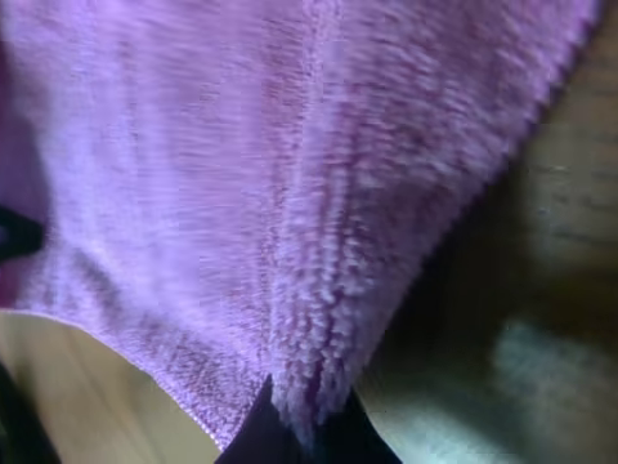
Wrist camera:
**Question:** Report the depth value at the cloth at (277, 168). Give it in centimeters. Reply in plain English.
**Answer:** Its depth is about 11.0 cm.

**Question:** For this photo, is the point at (4, 254) or the point at (556, 264) closer to the camera? Reply in plain English.
**Answer:** The point at (556, 264) sits closer.

**Question:** Is it the case that the point at (263, 22) lies farther from the camera than the point at (460, 218)? Answer yes or no.
**Answer:** yes

**Question:** Taking depth into account, what's the distance between the point at (390, 328) and the cloth at (277, 168)? Give it in centimeters. Reply in plain English.
**Answer:** Estimated: 4.9 cm.

**Question:** I'd like to know the distance between the point at (263, 407) and the point at (439, 145). Give it in centimeters. Reply in plain English.
**Answer:** Around 5.7 cm.

**Question:** Please tell me the depth of the point at (390, 328) as seen from the camera. Give it in centimeters. Reply in plain English.
**Answer:** 9.6 cm from the camera.

**Question:** From the camera's point of view, is the point at (263, 407) more than 9.8 cm away? Answer yes or no.
**Answer:** no

**Question:** How far into the scene is the point at (439, 145), counting from the camera? Give it in centimeters. Reply in plain English.
**Answer:** Approximately 8.0 cm.

